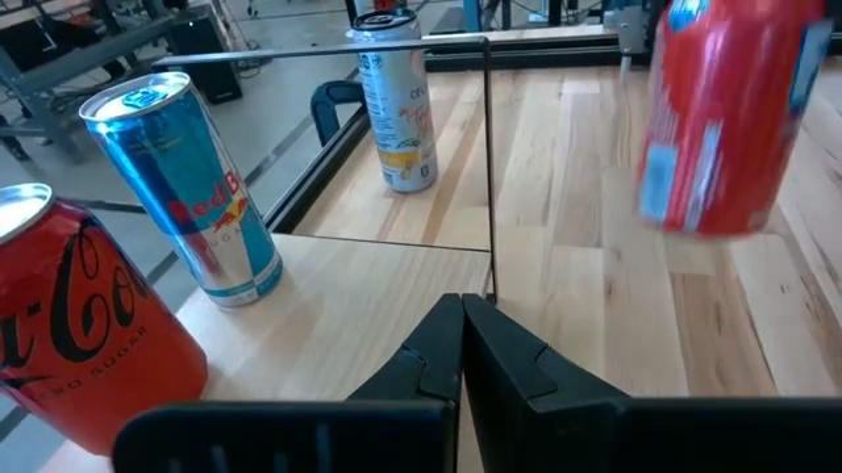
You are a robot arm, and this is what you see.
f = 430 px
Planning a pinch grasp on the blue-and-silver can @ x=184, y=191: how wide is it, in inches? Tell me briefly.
Something like 2.0 inches.

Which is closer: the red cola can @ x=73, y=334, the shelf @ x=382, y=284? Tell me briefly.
The red cola can, it seems.

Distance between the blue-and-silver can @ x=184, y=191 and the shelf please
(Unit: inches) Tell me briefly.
roughly 4.9 inches

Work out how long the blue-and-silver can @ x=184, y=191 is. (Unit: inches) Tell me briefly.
5.6 inches or so.

